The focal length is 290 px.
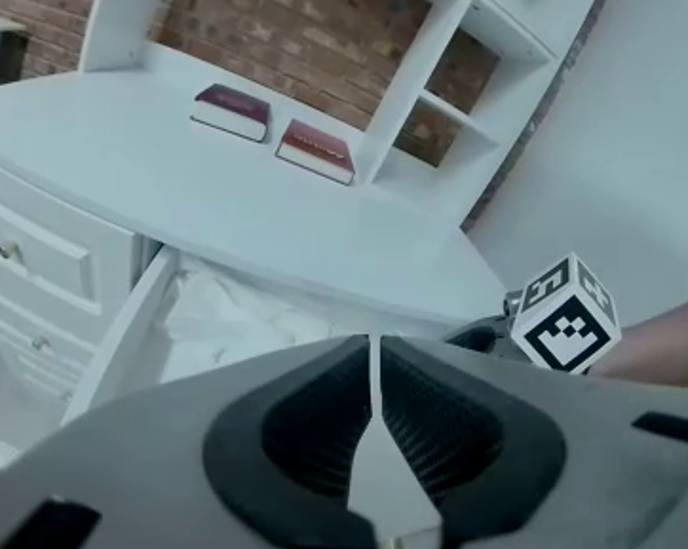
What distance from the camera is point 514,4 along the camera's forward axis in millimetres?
363

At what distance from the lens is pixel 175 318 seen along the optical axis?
0.305 meters

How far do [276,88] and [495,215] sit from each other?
2.993 feet

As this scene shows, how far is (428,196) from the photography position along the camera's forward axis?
0.763 metres

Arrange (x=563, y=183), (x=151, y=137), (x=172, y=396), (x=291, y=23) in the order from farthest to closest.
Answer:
(x=563, y=183) > (x=291, y=23) > (x=151, y=137) > (x=172, y=396)

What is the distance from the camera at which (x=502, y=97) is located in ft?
1.969

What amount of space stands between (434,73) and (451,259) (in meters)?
0.614

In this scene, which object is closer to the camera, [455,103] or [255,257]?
[255,257]

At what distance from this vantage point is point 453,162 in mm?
765

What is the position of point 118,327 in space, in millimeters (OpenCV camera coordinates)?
(-203, 58, 237)

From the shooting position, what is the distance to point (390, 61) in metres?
0.682

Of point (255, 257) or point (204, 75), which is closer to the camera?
point (255, 257)

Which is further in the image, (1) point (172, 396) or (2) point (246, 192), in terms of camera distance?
(2) point (246, 192)

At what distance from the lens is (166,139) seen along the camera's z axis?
0.398 m

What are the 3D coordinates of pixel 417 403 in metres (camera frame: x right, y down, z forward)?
(0.023, 0.043, 0.093)

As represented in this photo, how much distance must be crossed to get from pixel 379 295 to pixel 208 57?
0.824 meters

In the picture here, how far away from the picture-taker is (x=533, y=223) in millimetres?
850

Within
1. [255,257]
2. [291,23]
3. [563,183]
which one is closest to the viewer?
[255,257]

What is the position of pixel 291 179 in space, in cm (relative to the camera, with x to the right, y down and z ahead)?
(-9.8, -16.8, 49.8)

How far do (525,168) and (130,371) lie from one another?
1.185m

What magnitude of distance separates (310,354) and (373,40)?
87.9 centimetres

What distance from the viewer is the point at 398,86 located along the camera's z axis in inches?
23.55

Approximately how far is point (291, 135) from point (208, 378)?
1.977 ft
